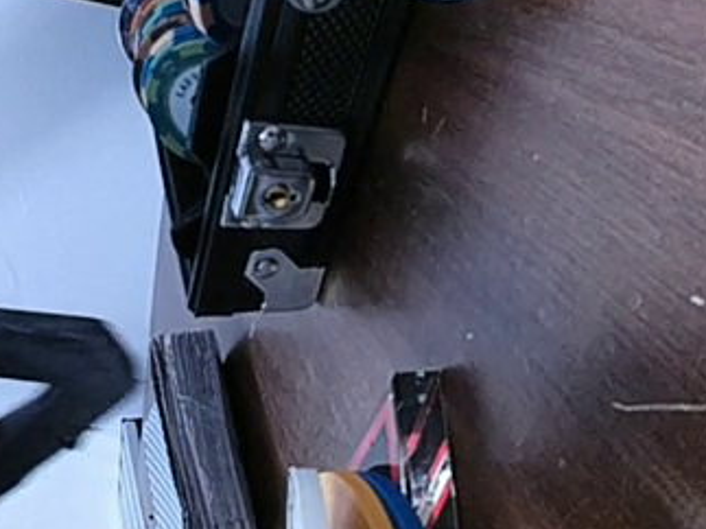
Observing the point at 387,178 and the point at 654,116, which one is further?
the point at 387,178

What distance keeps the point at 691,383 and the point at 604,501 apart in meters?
0.023

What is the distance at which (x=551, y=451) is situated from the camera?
0.107m

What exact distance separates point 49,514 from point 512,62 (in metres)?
0.620

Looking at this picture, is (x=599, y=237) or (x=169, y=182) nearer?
(x=599, y=237)

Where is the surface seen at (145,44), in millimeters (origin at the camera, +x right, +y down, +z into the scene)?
(-61, -65, 207)

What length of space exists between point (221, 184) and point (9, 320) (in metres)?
0.055

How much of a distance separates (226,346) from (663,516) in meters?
0.212

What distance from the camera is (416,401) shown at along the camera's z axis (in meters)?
0.140

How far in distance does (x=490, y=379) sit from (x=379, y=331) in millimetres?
42

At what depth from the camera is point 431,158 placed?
0.142 meters

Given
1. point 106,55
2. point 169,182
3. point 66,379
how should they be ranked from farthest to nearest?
point 106,55 → point 169,182 → point 66,379

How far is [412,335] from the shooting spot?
0.148 metres

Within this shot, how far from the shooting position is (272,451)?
22.8 cm

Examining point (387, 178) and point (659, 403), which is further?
point (387, 178)

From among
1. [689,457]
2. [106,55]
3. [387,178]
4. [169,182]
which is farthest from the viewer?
[106,55]

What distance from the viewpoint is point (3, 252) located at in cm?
47.2

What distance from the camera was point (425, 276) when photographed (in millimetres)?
144

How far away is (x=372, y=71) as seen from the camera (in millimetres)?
153

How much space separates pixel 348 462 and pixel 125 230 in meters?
0.360

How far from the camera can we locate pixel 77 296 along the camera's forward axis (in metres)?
0.506

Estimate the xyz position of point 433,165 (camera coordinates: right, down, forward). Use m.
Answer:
(0.016, -0.019, 0.141)

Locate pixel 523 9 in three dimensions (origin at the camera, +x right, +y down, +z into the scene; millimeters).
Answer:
(28, -41, 114)
